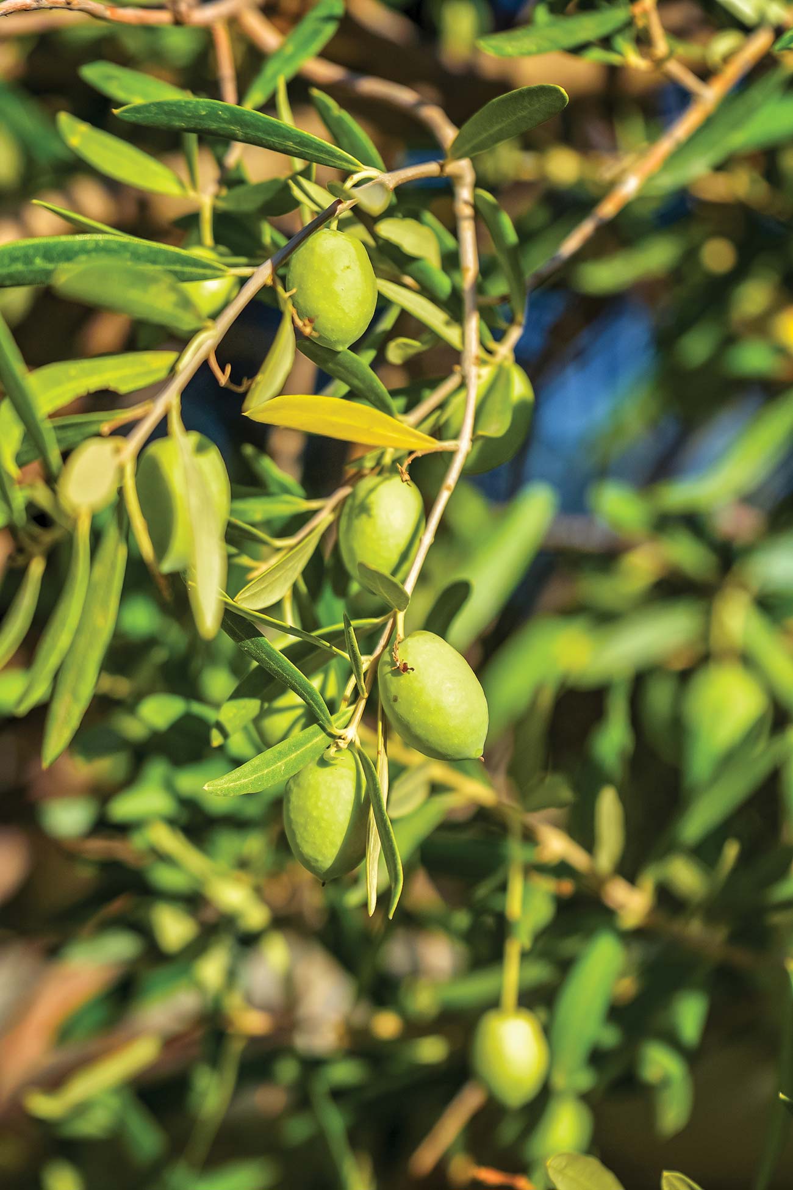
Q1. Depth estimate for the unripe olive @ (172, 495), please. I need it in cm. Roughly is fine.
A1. 19 centimetres

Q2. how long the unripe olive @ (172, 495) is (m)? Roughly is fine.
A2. 0.02 metres

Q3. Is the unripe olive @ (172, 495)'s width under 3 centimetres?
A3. yep

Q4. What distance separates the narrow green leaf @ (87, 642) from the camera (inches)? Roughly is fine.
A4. 8 inches

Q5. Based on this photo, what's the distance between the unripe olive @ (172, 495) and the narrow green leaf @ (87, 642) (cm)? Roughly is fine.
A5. 4 centimetres

